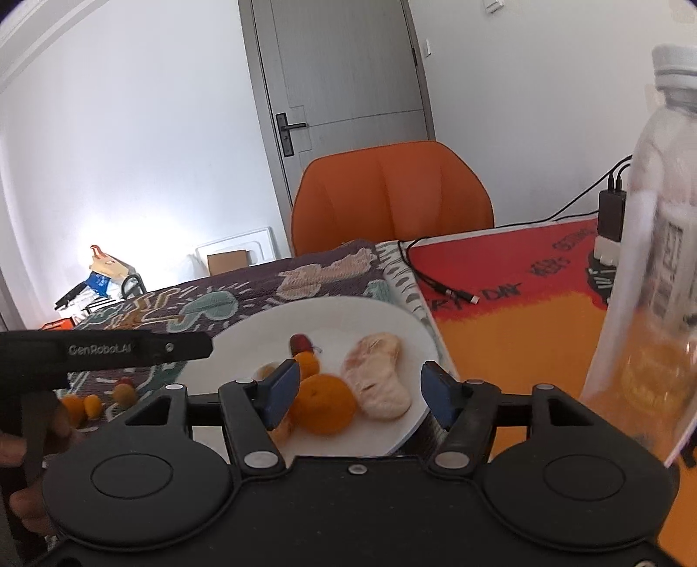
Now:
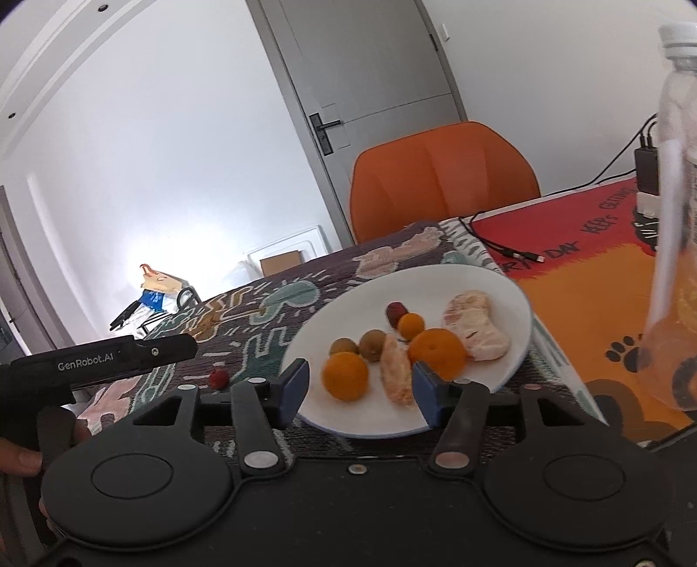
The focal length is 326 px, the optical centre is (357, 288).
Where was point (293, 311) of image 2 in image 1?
[208, 324]
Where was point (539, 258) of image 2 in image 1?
[473, 299]
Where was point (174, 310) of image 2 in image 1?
[118, 296]
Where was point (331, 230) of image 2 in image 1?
[281, 234]
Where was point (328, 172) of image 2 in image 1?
[286, 174]
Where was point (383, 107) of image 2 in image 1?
[351, 115]
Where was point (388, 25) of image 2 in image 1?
[372, 34]
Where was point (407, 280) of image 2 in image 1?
[321, 309]
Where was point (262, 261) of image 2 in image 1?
[209, 256]
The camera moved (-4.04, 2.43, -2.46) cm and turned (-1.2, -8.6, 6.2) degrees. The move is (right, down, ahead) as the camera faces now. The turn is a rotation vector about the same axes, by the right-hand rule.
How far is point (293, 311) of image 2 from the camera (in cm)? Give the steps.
Match in image 1: (208, 324)
Lens distortion: too large to triangulate
Depth by eye ≈ 44.3 cm
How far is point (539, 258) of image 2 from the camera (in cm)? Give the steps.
Match in image 1: (473, 299)
Lens distortion: too large to triangulate
Depth by eye ≈ 34.6 cm
